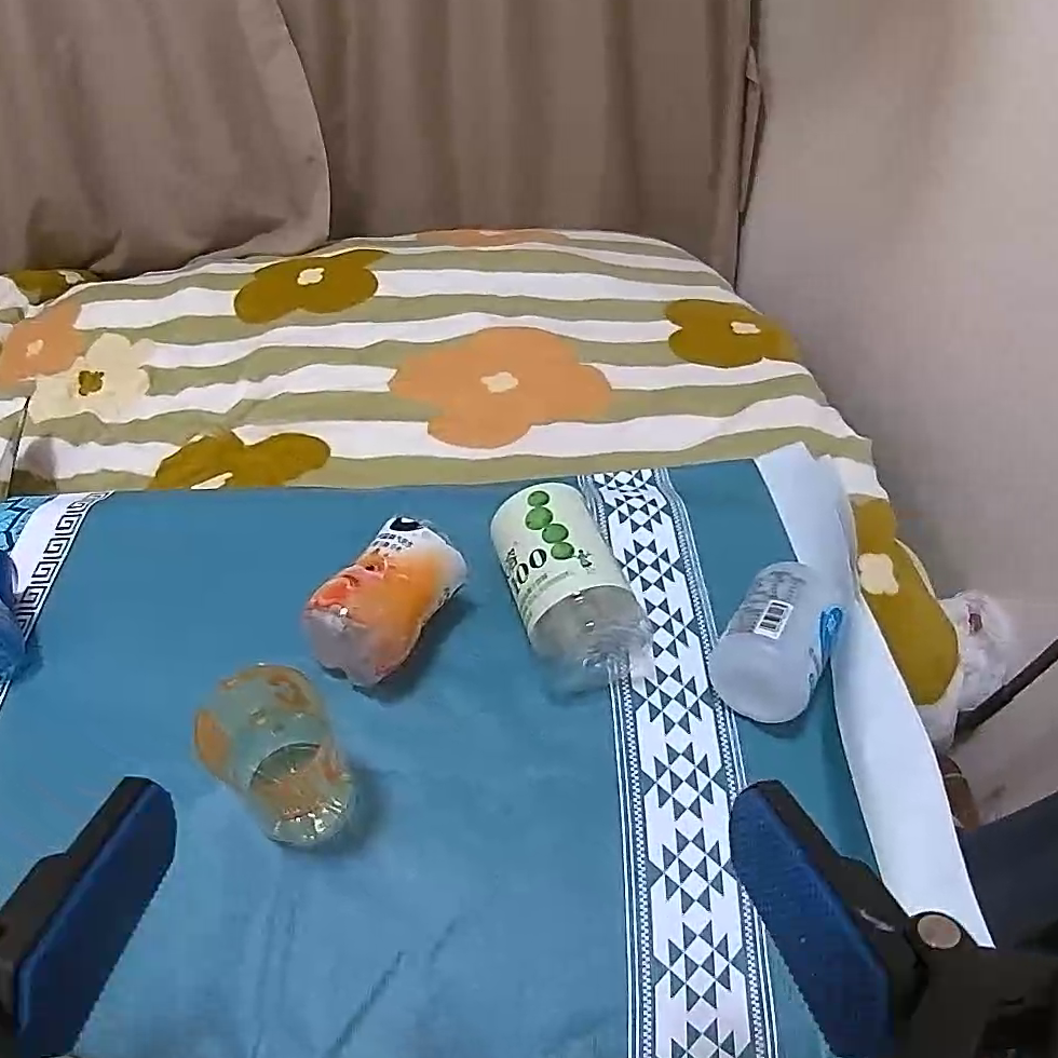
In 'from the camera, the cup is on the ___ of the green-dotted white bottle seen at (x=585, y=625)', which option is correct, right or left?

Left

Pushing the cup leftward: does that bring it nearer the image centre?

No

